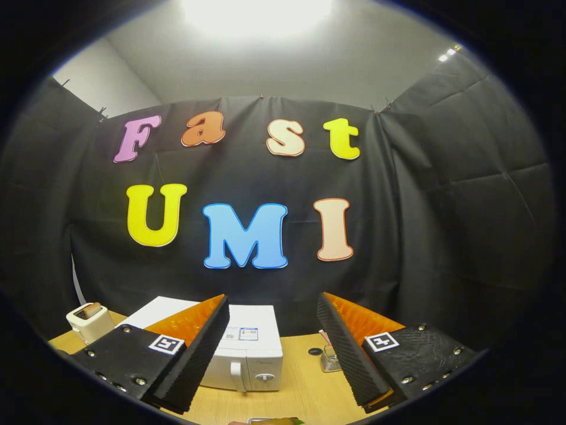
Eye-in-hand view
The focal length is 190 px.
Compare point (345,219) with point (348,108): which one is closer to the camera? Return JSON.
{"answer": "point (345,219)"}
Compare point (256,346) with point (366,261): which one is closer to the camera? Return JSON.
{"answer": "point (256,346)"}
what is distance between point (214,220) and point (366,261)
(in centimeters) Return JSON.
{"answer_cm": 69.6}
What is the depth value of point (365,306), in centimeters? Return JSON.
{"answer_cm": 75.5}
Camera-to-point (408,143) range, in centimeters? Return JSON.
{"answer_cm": 73.8}
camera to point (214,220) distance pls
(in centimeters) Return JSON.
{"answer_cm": 75.4}
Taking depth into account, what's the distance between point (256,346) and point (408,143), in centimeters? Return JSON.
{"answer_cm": 107.1}
